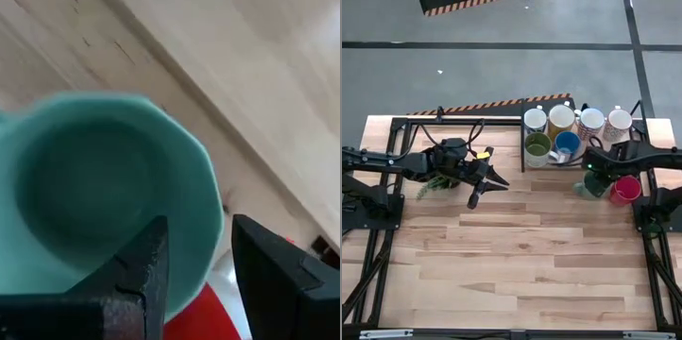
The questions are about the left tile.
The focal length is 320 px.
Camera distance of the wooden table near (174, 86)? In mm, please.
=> It's about 204 millimetres away.
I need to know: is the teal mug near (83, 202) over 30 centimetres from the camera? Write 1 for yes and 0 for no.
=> 0
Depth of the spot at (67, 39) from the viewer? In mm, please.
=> I'd say 187 millimetres.
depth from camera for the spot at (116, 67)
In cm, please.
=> It's about 19.5 centimetres away.
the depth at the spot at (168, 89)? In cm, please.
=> Roughly 20.4 centimetres from the viewpoint.
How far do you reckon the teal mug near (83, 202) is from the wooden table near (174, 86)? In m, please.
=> I get 0.092 metres.
